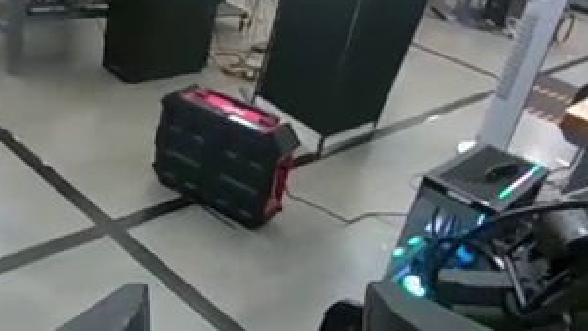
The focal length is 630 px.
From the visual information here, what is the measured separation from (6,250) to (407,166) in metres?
1.98

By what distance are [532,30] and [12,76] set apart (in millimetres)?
2591

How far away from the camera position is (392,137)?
3548mm

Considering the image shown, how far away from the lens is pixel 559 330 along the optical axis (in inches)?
19.50

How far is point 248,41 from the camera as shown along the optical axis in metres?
4.33

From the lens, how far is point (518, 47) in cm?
319.7

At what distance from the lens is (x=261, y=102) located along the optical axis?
3449 millimetres

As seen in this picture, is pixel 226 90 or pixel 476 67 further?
pixel 476 67

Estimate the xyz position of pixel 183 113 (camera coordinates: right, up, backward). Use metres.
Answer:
(-0.421, 0.194, -2.373)

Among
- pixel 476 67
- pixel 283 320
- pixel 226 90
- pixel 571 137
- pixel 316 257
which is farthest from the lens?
pixel 476 67

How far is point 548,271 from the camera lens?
0.50m

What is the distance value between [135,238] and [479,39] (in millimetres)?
4309

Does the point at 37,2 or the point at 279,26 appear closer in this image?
the point at 279,26

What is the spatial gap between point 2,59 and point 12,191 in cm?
140.4

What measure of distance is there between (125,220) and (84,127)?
30.87 inches

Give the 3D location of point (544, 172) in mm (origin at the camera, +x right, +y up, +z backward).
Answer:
(758, -25, -2056)

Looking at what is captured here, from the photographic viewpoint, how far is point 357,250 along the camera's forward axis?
246.9 centimetres

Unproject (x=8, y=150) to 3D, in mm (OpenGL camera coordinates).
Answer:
(-1212, 65, -2552)

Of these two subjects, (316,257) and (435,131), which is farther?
(435,131)

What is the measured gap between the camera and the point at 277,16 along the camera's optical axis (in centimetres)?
325.1

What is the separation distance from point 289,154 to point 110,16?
5.556 feet

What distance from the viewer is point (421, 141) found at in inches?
140.99

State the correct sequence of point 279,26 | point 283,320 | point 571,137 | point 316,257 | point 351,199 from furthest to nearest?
point 279,26 > point 351,199 > point 316,257 > point 283,320 > point 571,137
